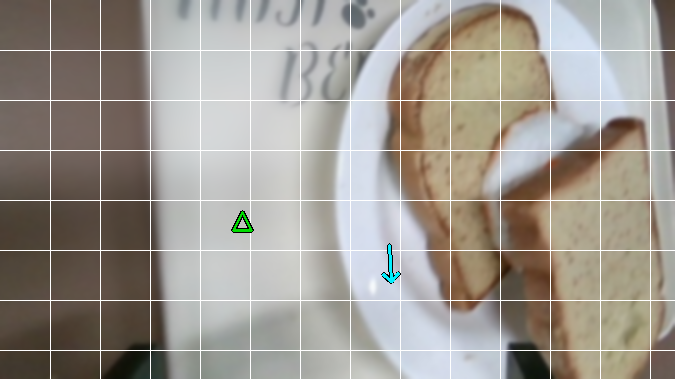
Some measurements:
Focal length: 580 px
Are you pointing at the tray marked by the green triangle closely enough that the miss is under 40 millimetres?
No

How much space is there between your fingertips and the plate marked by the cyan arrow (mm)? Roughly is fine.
131

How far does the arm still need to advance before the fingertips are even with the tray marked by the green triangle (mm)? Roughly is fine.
103

